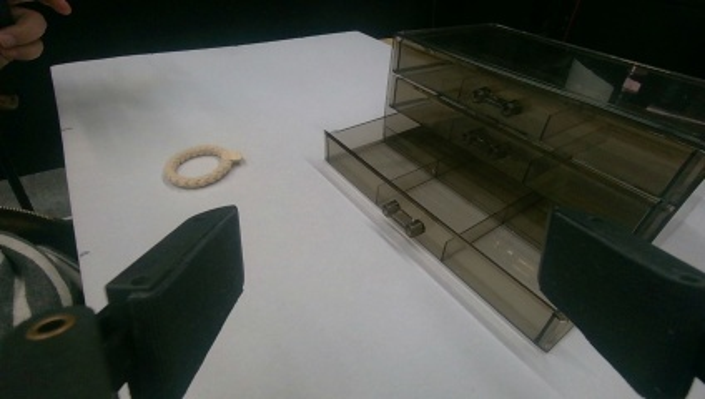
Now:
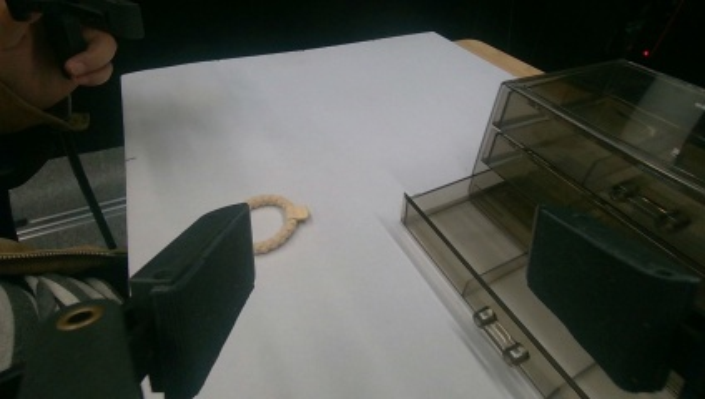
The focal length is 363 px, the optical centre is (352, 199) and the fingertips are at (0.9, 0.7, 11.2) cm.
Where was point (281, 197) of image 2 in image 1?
[217, 146]
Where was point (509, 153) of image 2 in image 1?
[414, 100]
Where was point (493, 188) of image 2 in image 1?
[406, 133]
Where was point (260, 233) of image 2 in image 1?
[197, 171]
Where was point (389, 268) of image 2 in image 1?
[314, 190]
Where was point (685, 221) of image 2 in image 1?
[520, 106]
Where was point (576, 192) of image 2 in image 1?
[457, 109]
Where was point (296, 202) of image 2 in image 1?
[230, 149]
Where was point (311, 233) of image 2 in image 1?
[245, 172]
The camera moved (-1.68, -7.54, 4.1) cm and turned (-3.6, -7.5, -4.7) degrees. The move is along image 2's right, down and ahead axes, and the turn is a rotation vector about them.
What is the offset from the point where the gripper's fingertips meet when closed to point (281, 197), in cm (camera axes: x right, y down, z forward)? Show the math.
Match in image 1: (217, 146)
Lens distortion: small
With the camera's turn undone = (217, 146) rotated by (3.6, 7.5, 4.7) degrees = (273, 116)
Shift in y = 116 - 197 = -81 px
Pixels from centre = 116 - 199 = -83 px
Depth = (focal length * move down - pixels from centre * move ahead) / shift = (363 * (-7.54) - (-83) * 4.1) / (-81) = (-2737.02 - (-340.3)) / (-81) = -2396.72 / (-81) = 29.6 cm
Right of the camera = (x - centre x) * depth / focal length = (281 - 352) * 29.6 / 363 = -5.8 cm
Down from the camera = (y - centre y) * depth / focal length = (197 - 199) * 29.6 / 363 = -0.2 cm
Offset = (right, down, depth) - fingertips = (-5.8, -0.2, 29.6) - (0.9, 0.7, 11.2) = (-6.7, -0.9, 18.4) cm
Is that point where the fingertips would close? no
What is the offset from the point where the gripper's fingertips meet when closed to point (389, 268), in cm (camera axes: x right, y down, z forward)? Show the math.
Match in image 1: (314, 190)
Lens distortion: small
With the camera's turn undone = (314, 190) rotated by (3.6, 7.5, 4.7) degrees = (363, 166)
Shift in y = 166 - 268 = -102 px
Pixels from centre = 166 - 199 = -33 px
Depth = (focal length * move down - pixels from centre * move ahead) / shift = (363 * (-7.54) - (-33) * 4.1) / (-102) = (-2737.02 - (-135.3)) / (-102) = -2601.72 / (-102) = 25.5 cm
Right of the camera = (x - centre x) * depth / focal length = (389 - 352) * 25.5 / 363 = 2.6 cm
Down from the camera = (y - centre y) * depth / focal length = (268 - 199) * 25.5 / 363 = 4.8 cm
Offset = (right, down, depth) - fingertips = (2.6, 4.8, 25.5) - (0.9, 0.7, 11.2) = (1.7, 4.1, 14.3) cm
Is that point where the fingertips would close? no
